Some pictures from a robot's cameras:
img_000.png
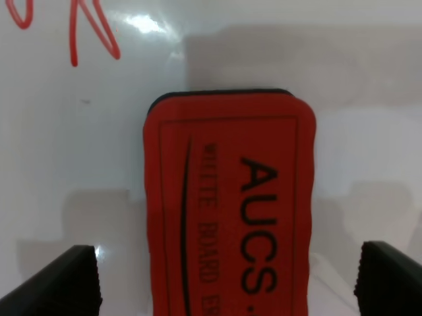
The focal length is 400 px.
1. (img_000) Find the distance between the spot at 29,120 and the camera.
0.146 metres
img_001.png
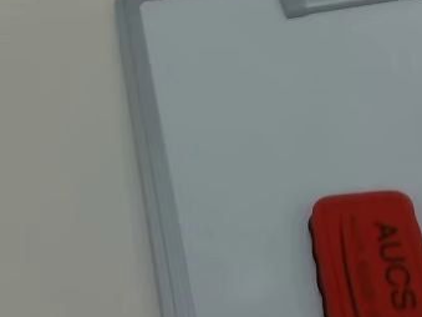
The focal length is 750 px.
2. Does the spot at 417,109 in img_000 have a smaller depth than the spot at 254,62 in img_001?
yes
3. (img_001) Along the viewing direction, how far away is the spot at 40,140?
0.445 metres
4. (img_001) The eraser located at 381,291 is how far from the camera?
0.382 metres
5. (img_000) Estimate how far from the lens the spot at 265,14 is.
0.138 metres
